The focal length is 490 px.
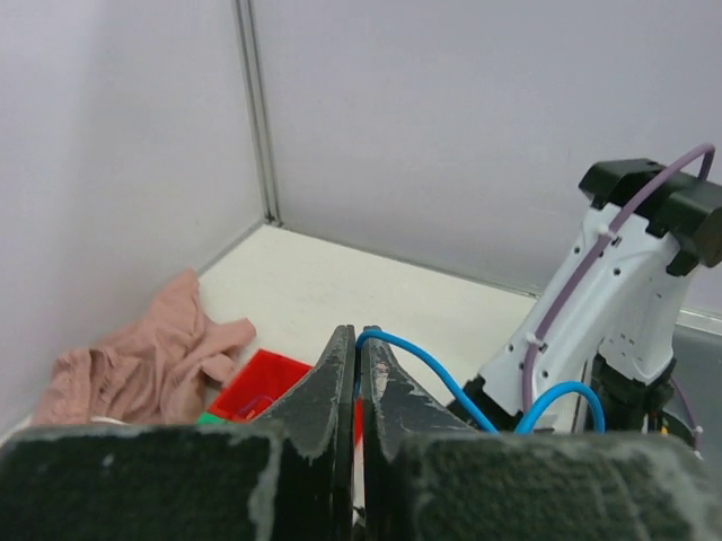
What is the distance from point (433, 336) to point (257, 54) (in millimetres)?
638

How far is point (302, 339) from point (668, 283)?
539 mm

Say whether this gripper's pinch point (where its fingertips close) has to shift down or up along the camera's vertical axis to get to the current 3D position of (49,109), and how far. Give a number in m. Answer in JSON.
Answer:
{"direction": "up", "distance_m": 0.232}

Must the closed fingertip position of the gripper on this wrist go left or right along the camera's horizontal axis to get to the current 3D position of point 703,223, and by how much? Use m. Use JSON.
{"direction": "right", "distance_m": 0.235}

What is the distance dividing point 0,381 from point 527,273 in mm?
887

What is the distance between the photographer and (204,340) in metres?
0.740

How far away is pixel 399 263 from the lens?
97.4cm

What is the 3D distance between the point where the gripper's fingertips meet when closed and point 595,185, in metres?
0.300

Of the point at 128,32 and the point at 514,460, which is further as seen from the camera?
the point at 128,32

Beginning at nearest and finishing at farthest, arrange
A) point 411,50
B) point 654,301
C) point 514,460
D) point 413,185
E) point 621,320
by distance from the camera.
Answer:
point 514,460
point 654,301
point 621,320
point 411,50
point 413,185

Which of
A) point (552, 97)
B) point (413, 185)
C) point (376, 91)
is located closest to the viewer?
point (552, 97)

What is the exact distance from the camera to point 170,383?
2.259 ft

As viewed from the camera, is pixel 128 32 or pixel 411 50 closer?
pixel 128 32

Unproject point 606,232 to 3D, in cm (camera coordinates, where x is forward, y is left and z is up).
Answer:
(36.1, -18.3, 2.8)

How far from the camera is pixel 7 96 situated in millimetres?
593

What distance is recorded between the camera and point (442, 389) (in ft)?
2.363

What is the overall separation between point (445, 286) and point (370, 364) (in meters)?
0.819

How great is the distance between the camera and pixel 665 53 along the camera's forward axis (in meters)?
0.666

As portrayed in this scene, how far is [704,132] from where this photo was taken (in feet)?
2.286

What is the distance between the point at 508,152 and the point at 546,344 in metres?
0.545

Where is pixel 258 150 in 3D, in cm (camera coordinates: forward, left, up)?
(106.2, 22.2, 26.1)

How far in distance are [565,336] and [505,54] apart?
55.3 cm

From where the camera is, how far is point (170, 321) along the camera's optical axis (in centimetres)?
77.8

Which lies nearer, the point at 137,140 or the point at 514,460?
the point at 514,460

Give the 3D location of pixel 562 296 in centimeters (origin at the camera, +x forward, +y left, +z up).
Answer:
(37.5, -15.6, -2.1)

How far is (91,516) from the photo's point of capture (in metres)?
0.030

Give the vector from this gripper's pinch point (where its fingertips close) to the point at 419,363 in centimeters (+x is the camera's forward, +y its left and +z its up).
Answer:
(61.3, -9.2, -12.7)
